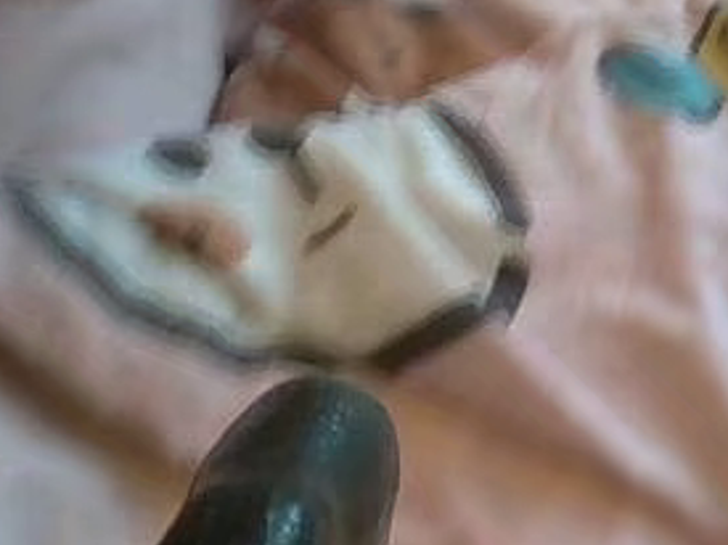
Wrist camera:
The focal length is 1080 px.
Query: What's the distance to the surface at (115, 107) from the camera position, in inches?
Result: 14.9in
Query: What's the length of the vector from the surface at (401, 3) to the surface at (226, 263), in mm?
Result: 227mm
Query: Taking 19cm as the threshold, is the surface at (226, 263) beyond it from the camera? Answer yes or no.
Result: yes
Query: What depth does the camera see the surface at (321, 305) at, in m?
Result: 0.313m
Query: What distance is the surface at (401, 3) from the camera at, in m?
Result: 0.504m
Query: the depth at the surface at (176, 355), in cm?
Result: 29.6cm
